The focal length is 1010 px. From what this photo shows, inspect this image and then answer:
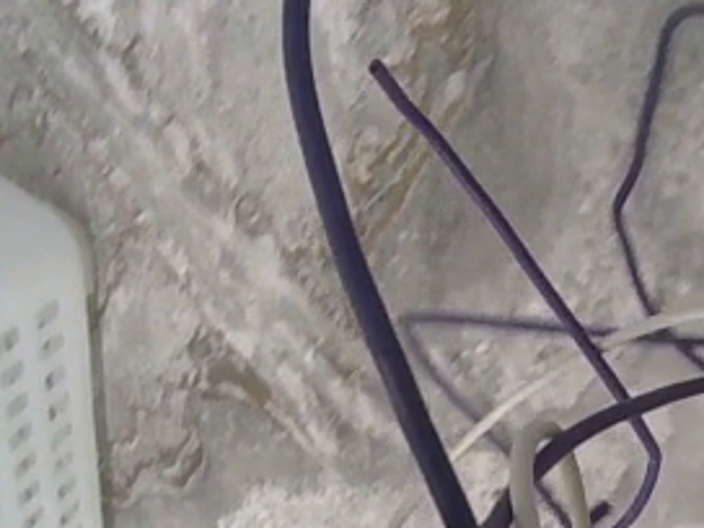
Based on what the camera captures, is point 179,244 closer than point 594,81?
No

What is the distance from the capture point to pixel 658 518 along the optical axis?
0.603 feet

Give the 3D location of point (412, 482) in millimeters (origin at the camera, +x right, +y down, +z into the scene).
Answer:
(14, 50, 232)

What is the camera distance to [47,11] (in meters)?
0.265

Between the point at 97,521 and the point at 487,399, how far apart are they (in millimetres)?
172

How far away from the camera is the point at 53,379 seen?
0.939 ft

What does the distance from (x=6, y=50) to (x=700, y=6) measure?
0.197m

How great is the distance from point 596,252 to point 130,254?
14.5 cm

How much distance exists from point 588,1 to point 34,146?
18.0 centimetres

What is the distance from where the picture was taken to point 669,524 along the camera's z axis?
18.2cm

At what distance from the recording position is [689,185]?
15.7 centimetres

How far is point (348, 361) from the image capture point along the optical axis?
23.2cm

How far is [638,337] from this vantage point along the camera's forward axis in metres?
0.174

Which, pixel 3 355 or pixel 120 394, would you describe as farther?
pixel 120 394

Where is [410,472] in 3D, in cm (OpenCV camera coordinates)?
(1.3, 4.8, 23.1)

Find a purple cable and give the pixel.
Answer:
(298,29)

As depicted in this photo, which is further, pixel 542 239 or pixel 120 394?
pixel 120 394

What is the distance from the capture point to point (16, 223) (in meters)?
0.270
